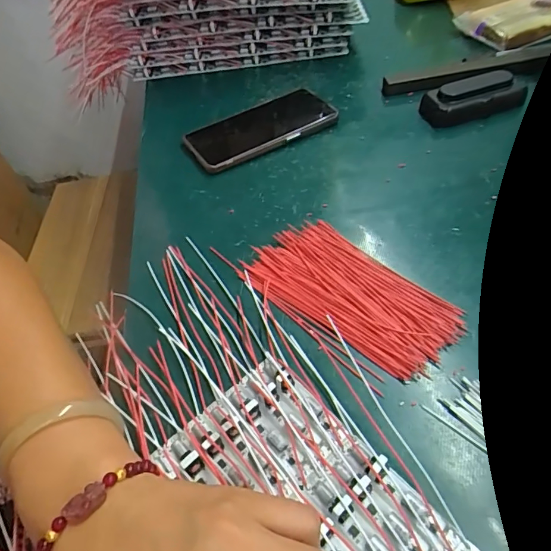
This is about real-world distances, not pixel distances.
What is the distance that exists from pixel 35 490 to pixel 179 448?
8.1cm

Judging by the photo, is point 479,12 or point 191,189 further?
point 479,12

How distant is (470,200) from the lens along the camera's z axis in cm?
38.3

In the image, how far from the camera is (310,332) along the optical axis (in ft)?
1.018

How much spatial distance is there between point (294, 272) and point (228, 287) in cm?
5.4

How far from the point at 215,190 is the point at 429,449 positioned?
292 millimetres

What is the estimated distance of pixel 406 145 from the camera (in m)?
0.440

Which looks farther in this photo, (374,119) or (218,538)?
(374,119)

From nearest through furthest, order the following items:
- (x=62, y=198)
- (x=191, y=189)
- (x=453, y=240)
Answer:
(x=453, y=240), (x=191, y=189), (x=62, y=198)

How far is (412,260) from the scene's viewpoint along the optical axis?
1.137 feet

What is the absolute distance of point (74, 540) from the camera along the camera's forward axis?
183 millimetres

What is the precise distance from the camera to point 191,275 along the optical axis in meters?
0.352

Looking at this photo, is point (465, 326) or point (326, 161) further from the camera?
point (326, 161)

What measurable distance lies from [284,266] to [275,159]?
0.507 ft

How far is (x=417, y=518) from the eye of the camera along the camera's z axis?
22.7 cm

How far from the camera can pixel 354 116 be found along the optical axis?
48.9 centimetres

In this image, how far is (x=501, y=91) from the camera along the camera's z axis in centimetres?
44.8

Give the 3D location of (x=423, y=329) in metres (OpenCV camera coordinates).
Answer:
(0.102, 0.037, 0.295)

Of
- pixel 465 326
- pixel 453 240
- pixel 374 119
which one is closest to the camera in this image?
pixel 465 326

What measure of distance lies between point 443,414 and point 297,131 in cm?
31.7

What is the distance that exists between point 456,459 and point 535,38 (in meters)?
0.514

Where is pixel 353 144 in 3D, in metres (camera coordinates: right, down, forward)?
(0.082, -0.138, 0.450)

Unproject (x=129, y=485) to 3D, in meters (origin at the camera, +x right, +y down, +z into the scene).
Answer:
(-0.068, 0.097, 0.198)
